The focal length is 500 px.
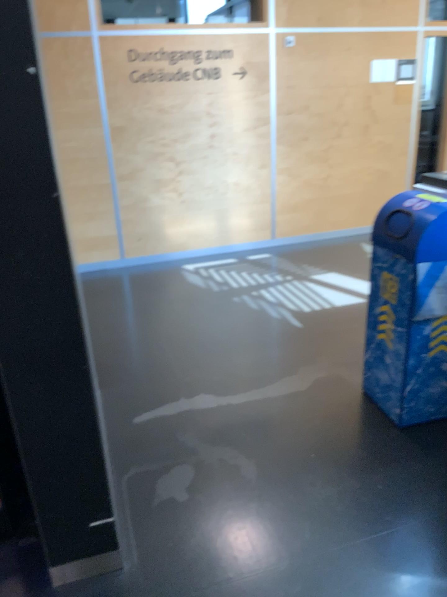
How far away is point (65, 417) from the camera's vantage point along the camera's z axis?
155 cm

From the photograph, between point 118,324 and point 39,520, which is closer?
point 39,520

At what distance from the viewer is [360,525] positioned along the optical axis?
1936 millimetres

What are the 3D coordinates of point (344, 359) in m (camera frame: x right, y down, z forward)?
(0.76, 0.42, 3.11)

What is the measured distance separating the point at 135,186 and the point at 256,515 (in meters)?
3.55

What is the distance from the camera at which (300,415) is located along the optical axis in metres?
2.60

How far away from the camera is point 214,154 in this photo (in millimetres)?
4945

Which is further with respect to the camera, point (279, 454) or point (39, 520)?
point (279, 454)

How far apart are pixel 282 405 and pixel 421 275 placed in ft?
3.30

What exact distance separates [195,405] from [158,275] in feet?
7.33

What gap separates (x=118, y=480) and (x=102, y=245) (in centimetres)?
313

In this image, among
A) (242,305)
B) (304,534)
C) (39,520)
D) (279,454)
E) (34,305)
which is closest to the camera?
(34,305)

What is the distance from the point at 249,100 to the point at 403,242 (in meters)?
3.18

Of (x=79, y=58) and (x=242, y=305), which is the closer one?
(x=242, y=305)

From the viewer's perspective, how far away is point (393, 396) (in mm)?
2445

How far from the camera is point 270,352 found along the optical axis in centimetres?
324

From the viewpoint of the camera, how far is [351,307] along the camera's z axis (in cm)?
385

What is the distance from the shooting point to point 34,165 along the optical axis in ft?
4.17

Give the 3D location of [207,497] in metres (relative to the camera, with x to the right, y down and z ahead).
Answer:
(-0.06, 0.85, 2.10)

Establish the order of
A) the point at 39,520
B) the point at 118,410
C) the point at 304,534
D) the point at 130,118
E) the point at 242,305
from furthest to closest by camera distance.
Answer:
the point at 130,118 > the point at 242,305 > the point at 118,410 > the point at 304,534 > the point at 39,520

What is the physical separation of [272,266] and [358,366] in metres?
2.08

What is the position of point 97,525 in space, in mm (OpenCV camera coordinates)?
(-428, 797, 1722)

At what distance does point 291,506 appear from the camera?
6.67 feet
